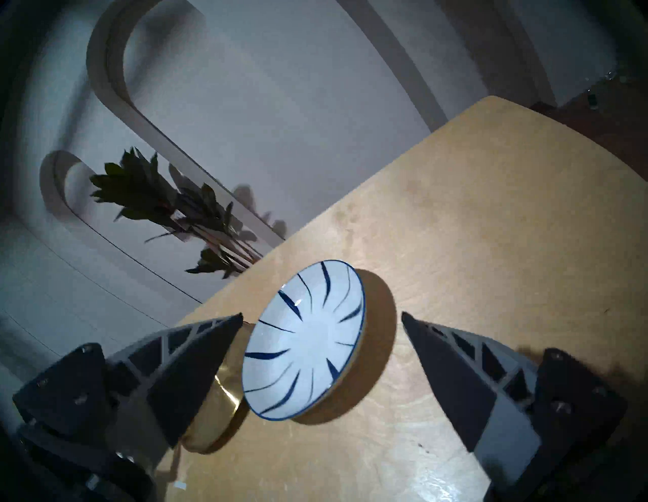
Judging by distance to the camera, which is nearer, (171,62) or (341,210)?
(341,210)

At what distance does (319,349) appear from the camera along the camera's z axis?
288 millimetres

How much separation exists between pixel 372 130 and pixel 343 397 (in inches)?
55.14

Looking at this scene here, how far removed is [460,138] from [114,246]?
278.5 centimetres

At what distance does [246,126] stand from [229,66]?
1.176ft

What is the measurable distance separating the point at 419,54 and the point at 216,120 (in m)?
1.28

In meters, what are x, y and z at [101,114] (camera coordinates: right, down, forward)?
(-1.361, -0.853, 1.231)

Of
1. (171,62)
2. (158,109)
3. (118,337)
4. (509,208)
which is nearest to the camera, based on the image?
(509,208)

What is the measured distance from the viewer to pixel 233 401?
0.33m

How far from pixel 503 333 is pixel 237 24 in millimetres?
1541

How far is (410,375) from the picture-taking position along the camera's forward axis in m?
0.20

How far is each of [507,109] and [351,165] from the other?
46.94 inches

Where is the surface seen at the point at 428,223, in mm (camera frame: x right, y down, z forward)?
(134, -34, 300)

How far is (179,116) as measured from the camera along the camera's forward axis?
1.45 metres

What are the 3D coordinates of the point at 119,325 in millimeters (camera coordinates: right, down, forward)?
(-1959, 720, 2128)

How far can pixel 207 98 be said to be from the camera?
1394mm

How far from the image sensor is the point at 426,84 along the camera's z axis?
1.32 meters

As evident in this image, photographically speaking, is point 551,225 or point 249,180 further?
point 249,180

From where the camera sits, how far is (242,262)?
1821 mm

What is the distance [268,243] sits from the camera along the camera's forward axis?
1.84 m

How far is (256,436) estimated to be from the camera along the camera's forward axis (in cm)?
27.8

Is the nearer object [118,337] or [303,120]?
[303,120]

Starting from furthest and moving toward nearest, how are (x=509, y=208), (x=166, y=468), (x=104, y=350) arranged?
(x=104, y=350)
(x=166, y=468)
(x=509, y=208)
